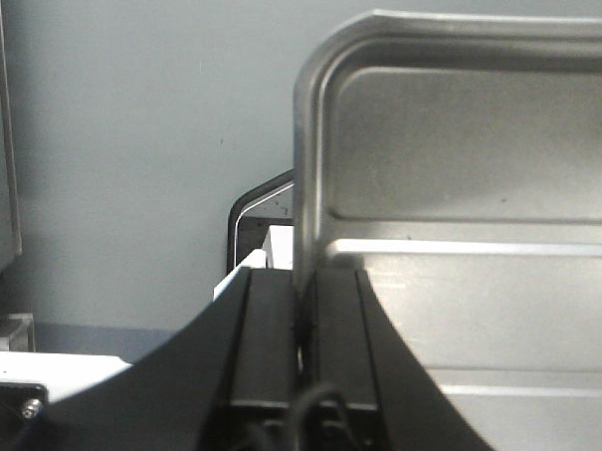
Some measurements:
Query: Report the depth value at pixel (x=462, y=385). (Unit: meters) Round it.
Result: ~0.16 m
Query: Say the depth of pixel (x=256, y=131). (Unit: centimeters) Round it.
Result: ~99 cm
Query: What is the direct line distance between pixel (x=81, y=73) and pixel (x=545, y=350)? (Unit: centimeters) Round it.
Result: ~102 cm
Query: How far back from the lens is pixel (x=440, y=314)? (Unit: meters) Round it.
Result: ~0.15 m
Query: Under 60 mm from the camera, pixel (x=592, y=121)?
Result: nope
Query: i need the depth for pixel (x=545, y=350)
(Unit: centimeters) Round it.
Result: ~16 cm
